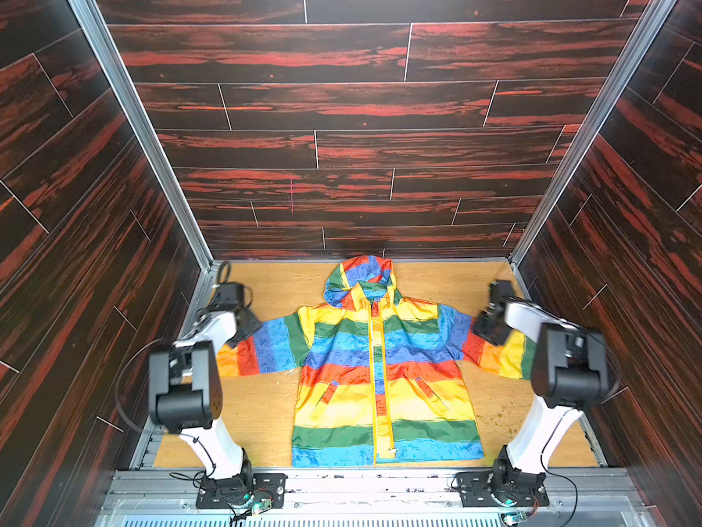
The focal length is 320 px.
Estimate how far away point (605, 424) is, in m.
0.834
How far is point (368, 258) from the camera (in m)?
1.169
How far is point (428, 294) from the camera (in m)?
1.130
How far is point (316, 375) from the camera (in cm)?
92.7
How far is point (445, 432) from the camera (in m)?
0.832
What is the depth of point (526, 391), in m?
0.911
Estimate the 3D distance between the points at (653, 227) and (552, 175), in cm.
36.9
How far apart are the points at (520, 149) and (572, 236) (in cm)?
29.6
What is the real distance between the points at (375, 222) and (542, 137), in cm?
52.6
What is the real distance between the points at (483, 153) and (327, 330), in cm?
69.8
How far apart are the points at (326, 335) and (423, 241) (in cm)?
50.7
